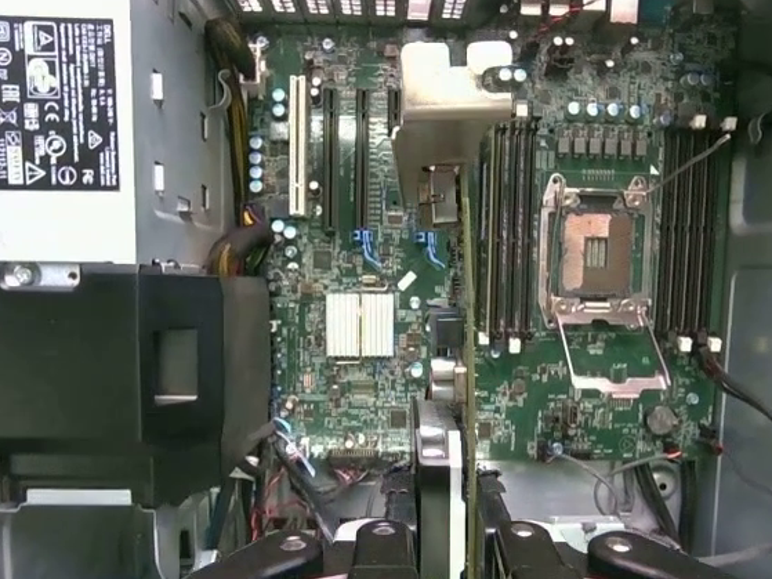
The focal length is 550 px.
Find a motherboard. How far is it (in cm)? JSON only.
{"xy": [591, 205], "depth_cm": 36.1}
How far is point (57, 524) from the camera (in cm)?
27.0
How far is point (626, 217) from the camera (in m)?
0.36
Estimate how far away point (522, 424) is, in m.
0.38
